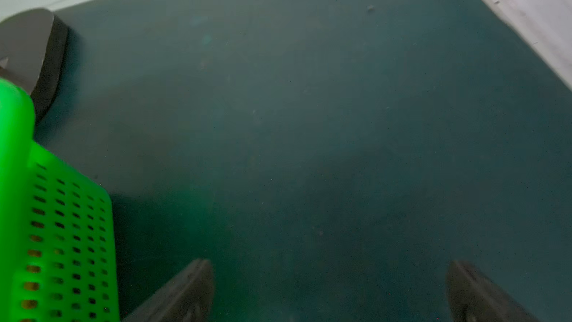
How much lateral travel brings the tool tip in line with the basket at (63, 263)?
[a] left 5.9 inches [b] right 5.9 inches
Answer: a
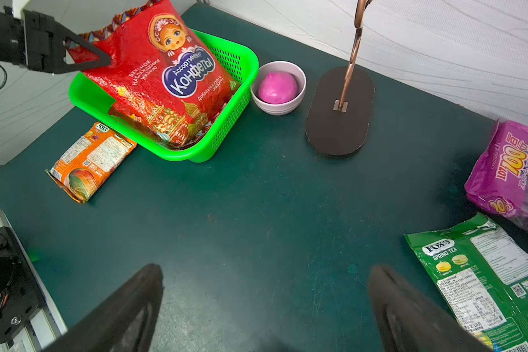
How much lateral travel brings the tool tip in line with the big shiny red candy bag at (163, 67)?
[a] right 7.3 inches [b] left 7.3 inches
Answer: b
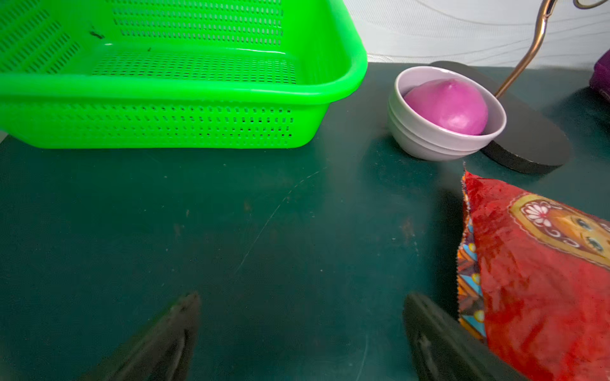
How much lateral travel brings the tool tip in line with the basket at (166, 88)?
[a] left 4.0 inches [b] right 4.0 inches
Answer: a
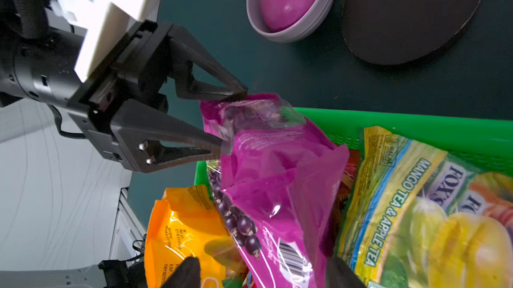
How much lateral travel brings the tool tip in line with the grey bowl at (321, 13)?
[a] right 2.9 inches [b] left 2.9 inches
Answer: a
